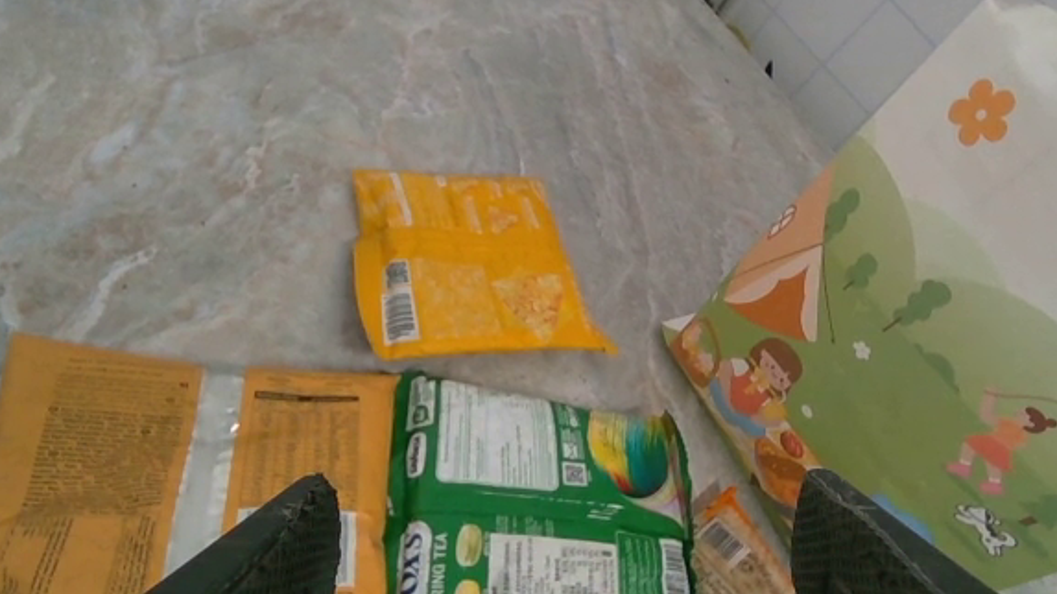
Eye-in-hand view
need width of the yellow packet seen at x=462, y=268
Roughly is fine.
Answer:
Around 12 cm
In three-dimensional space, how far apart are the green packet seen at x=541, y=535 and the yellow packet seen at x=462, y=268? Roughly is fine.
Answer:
Around 15 cm
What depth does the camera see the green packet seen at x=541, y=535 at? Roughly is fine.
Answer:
Around 32 cm
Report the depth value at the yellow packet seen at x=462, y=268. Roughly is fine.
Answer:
Around 40 cm
